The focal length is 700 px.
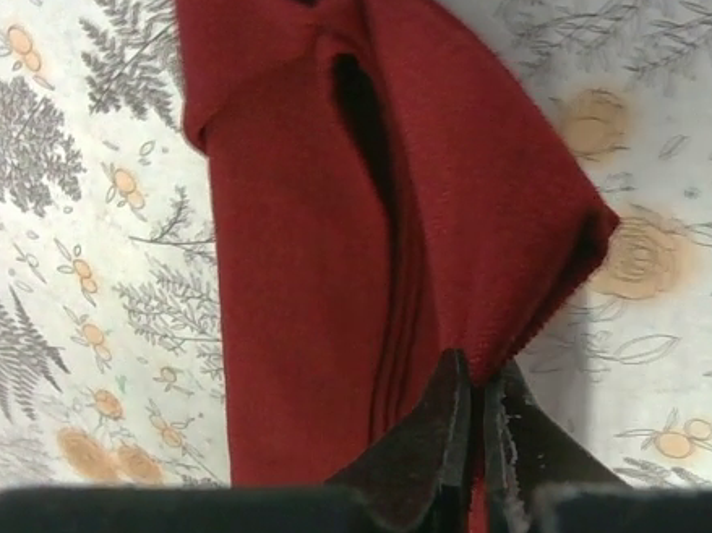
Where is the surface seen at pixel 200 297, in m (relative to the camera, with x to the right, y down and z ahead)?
(-0.060, 0.012, 0.296)

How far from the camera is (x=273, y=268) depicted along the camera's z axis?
25.0cm

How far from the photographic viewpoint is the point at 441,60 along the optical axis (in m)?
0.161

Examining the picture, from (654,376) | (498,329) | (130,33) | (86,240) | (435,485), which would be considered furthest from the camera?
(86,240)

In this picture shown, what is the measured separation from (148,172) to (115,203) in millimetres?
26

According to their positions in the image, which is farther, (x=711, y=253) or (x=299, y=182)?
(x=299, y=182)

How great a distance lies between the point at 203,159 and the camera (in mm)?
259

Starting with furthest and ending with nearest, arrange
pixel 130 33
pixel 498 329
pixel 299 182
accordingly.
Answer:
1. pixel 130 33
2. pixel 299 182
3. pixel 498 329

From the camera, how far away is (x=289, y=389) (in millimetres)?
273

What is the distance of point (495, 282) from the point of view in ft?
0.431

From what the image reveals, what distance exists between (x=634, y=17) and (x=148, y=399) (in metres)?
0.279

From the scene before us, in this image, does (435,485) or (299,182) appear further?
(299,182)

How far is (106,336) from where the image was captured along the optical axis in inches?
13.52

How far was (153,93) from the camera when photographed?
257 mm

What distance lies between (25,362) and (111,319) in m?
0.087

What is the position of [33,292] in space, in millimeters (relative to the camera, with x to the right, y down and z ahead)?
(-147, 12, 356)

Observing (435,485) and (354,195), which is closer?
(435,485)

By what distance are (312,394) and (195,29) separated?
132 millimetres

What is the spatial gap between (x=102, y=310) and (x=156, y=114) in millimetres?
112

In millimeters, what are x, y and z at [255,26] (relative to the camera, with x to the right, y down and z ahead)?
(-27, -68, 206)

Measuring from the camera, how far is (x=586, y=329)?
20.8cm

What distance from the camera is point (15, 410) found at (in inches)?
16.72

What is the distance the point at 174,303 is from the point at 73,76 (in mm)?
93
